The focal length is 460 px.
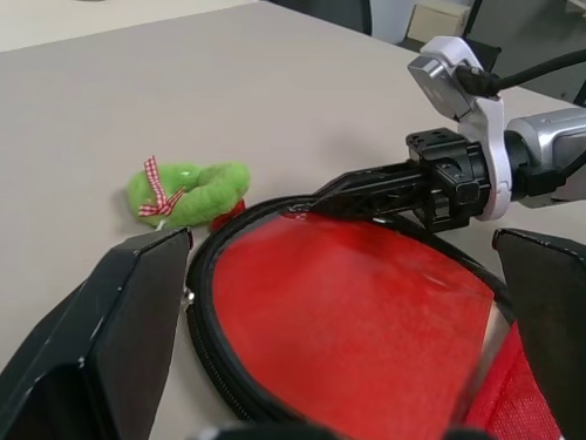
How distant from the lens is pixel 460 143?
27.6 centimetres

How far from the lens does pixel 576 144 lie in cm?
27.2

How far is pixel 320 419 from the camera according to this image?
200 millimetres

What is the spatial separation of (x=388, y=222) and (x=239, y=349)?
135 millimetres

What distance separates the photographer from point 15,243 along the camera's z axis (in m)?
0.251

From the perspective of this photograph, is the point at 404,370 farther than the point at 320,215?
No

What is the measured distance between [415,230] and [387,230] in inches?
0.79

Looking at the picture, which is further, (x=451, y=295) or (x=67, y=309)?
(x=451, y=295)

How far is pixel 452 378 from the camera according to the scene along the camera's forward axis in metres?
0.227

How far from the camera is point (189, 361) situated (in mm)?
216

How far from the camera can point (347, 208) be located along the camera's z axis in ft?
0.962

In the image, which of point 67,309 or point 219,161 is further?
point 219,161

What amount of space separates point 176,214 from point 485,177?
0.608 ft

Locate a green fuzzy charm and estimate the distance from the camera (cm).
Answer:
(188, 188), 29.9 cm

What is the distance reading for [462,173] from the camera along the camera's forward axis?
10.53 inches

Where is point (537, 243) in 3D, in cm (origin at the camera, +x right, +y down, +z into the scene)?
(4.7, 0.5, 8.7)

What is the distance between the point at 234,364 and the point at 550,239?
15.4 cm

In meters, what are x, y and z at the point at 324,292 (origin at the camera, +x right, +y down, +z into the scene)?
(0.017, 0.040, 0.257)
